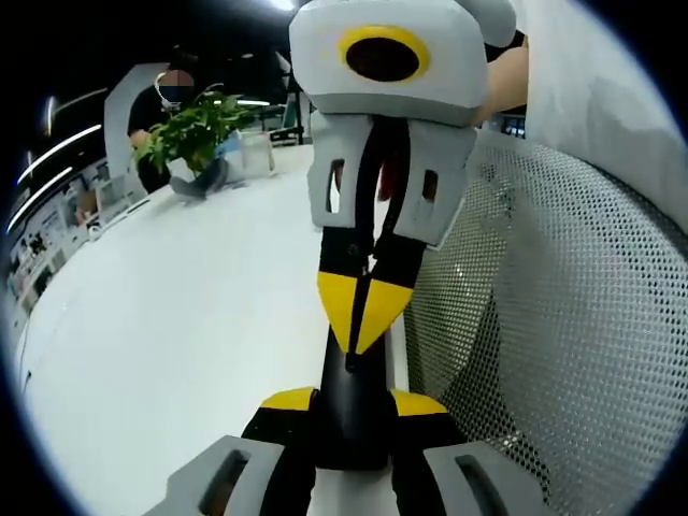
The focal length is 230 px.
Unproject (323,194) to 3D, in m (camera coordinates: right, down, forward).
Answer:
(-0.016, -0.040, 0.102)

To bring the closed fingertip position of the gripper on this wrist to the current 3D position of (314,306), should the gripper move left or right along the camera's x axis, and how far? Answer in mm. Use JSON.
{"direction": "left", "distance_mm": 32}

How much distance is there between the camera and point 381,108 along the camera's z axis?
0.078m

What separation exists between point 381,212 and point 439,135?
0.258m

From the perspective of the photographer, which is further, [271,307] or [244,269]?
[244,269]

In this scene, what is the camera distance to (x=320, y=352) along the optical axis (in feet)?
0.496

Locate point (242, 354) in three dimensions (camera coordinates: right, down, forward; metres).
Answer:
(-0.083, 0.056, 0.145)

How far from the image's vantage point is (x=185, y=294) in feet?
0.631

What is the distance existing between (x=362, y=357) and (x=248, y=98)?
590.8 centimetres

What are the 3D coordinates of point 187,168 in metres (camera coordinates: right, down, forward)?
(-0.476, -0.309, 0.453)

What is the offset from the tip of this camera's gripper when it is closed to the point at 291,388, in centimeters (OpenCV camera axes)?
(-3.8, 1.9, 0.3)

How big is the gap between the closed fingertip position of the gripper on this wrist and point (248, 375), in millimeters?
73

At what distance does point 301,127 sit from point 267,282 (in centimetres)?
171.5

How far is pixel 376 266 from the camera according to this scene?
106 millimetres

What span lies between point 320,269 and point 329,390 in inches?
2.45

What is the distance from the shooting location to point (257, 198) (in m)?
0.419

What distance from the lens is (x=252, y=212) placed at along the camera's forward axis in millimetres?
356

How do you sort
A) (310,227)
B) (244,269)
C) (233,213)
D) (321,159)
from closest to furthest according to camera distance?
(321,159), (244,269), (310,227), (233,213)

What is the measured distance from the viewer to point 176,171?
1.447 ft

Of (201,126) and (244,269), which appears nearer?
(244,269)

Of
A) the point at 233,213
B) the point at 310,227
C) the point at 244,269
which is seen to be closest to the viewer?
the point at 244,269

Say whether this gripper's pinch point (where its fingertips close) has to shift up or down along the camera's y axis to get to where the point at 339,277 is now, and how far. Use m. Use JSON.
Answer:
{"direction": "up", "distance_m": 0.050}

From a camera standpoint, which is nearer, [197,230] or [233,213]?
[197,230]

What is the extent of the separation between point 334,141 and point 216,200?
48.5cm

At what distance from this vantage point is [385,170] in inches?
4.95

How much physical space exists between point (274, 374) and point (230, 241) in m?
0.217

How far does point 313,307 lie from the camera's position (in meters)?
0.184
